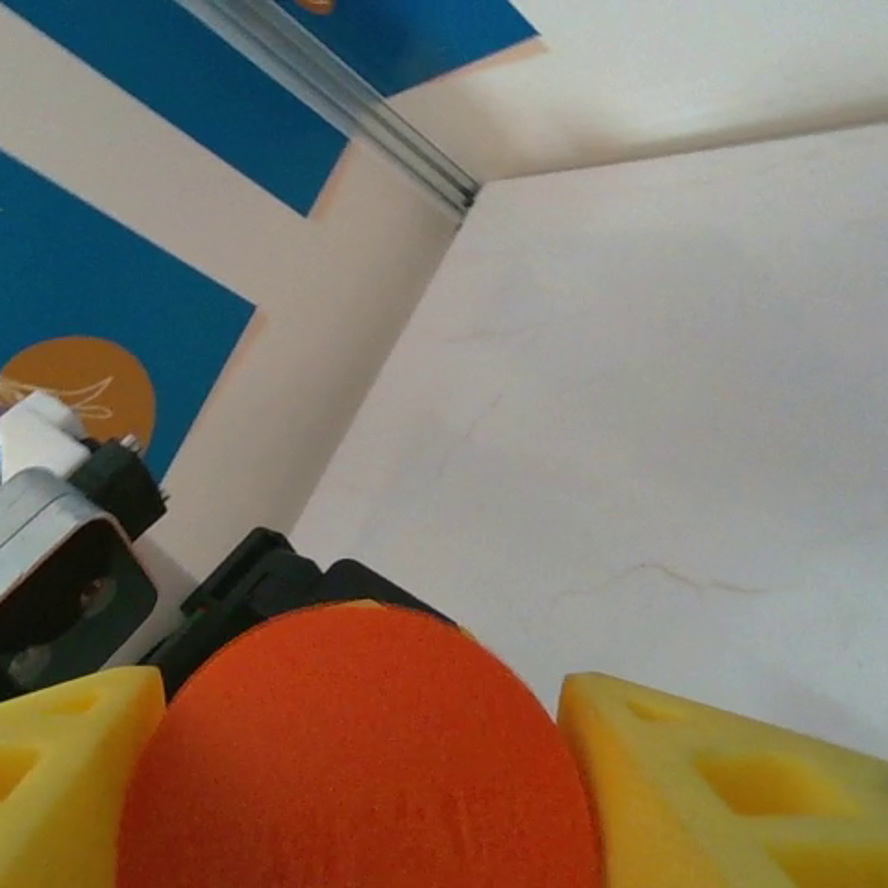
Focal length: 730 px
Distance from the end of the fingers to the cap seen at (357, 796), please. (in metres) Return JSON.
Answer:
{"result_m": 0.024}
